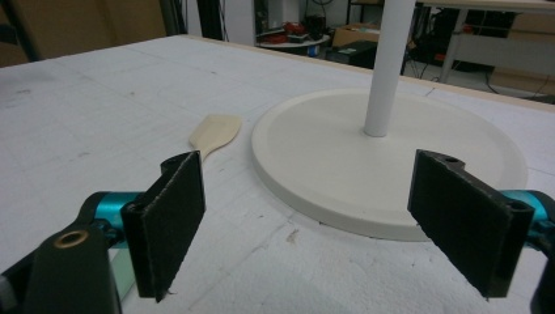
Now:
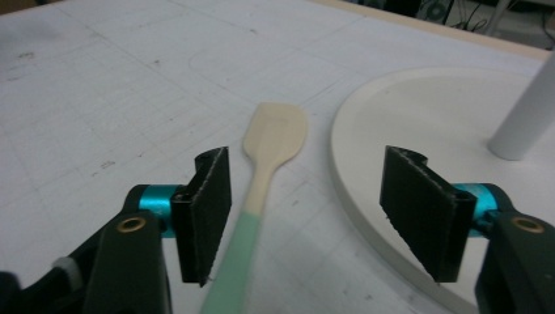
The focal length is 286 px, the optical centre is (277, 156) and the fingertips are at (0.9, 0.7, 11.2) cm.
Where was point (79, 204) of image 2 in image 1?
[57, 177]
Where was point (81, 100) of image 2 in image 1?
[67, 117]
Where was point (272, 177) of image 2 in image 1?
[207, 156]
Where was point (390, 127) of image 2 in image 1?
[299, 124]
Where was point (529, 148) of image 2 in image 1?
[386, 125]
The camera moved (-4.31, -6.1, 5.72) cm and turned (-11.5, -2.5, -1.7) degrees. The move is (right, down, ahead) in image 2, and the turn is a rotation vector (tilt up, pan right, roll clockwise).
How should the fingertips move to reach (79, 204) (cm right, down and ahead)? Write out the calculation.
Match in image 1: (57, 177)
Lens distortion: small
Corrected for the turn = (57, 177) rotated by (11.5, 2.5, 1.7) degrees = (75, 113)
Disparity in y = 113 - 204 = -91 px
Pixels from centre = 113 - 156 = -43 px
Depth = (focal length * move down - pixels from centre * move ahead) / disparity = (286 * (-6.1) - (-43) * 5.72) / (-91) = (-1744.6 - (-245.96)) / (-91) = -1498.64 / (-91) = 16.5 cm
Right of the camera ~ -11.6 cm
Down from the camera ~ 2.8 cm
Offset = (right, down, depth) - fingertips = (-11.6, 2.8, 16.5) - (0.9, 0.7, 11.2) = (-12.5, 2.1, 5.3) cm
If I closed now, would that point be between the fingertips? no
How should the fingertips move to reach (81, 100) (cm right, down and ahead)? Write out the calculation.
Match in image 1: (67, 117)
Lens distortion: small
Corrected for the turn = (67, 117) rotated by (11.5, 2.5, 1.7) degrees = (78, 52)
Disparity in y = 52 - 100 = -48 px
Pixels from centre = 52 - 156 = -104 px
Depth = (focal length * move down - pixels from centre * move ahead) / disparity = (286 * (-6.1) - (-104) * 5.72) / (-48) = (-1744.6 - (-594.88)) / (-48) = -1149.72 / (-48) = 24.0 cm
Right of the camera ~ -16.5 cm
Down from the camera ~ -4.8 cm
Offset = (right, down, depth) - fingertips = (-16.5, -4.8, 24.0) - (0.9, 0.7, 11.2) = (-17.4, -5.5, 12.8) cm
If I closed now, would that point be between the fingertips? no
